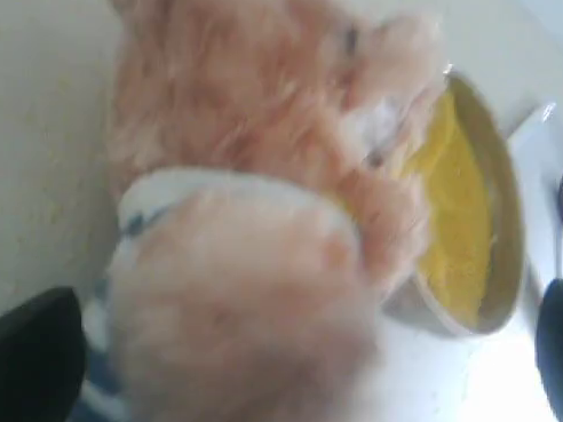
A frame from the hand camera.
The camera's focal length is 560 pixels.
Say which is nearer to the lens: the spot at pixel (103, 127) or the spot at pixel (381, 21).
spot at pixel (103, 127)

i need the depth for the spot at pixel (29, 268)
(Unit: metres) Digits only.
0.207

How much distance separates the camera from the spot at pixel (189, 154) (metres)? Digits only.
0.159

At what distance from the camera does the spot at pixel (422, 168) appear (metres)? Digits only.
0.315

